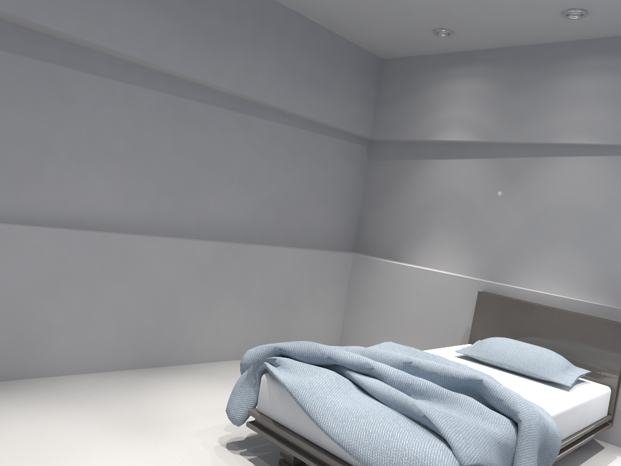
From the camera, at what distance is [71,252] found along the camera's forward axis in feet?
10.6

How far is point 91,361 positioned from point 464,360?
7.86 feet

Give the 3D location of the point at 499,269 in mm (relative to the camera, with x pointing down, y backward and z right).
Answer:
(284, -4233, 1487)

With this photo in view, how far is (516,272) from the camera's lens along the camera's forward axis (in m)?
4.13

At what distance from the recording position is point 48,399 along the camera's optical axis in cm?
293

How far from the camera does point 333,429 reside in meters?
2.12

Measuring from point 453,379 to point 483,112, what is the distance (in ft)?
8.45

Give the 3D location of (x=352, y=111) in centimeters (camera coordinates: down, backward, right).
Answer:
(-110, -484, 38)

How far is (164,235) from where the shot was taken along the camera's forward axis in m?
3.77

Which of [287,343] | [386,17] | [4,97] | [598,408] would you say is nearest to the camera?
[287,343]

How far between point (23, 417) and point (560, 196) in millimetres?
3699

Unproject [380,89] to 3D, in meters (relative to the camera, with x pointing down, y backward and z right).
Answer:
(-1.35, -5.06, 0.66)

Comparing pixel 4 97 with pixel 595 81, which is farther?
pixel 595 81

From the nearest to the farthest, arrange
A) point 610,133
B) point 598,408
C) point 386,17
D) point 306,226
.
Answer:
1. point 598,408
2. point 610,133
3. point 386,17
4. point 306,226

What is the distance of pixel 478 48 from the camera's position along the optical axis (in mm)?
4382

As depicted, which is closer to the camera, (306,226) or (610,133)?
(610,133)

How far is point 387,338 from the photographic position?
4645 millimetres

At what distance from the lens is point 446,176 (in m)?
4.62

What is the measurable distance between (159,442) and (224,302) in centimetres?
150

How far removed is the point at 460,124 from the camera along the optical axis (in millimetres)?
4476

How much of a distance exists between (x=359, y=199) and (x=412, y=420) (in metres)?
3.23

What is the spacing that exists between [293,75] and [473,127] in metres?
1.52
